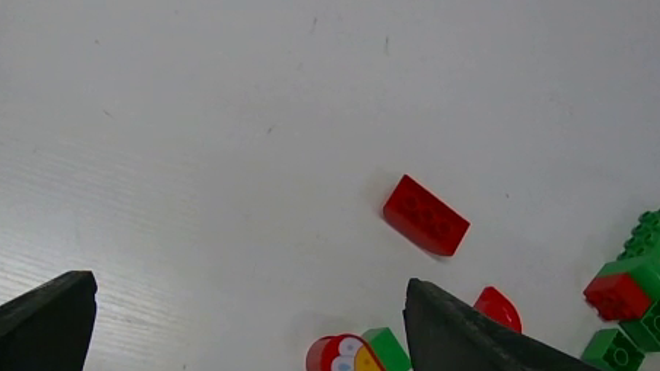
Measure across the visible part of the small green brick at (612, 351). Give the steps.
Actual size ≈ 3.9 cm
Opposite edges: (592, 341), (640, 365)
Size in pixels = √((640 − 592)² + (365 − 341)²) = 54 px
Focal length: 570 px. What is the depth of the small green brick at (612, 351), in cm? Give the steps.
Depth = focal length × actual size / size in pixels = 570 × 3.9 / 54 = 41.2 cm
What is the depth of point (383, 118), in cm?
45.5
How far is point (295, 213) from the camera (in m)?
0.42
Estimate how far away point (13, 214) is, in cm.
37.0
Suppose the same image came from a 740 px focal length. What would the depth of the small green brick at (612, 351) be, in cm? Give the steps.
Depth = focal length × actual size / size in pixels = 740 × 3.9 / 54 = 53.4 cm
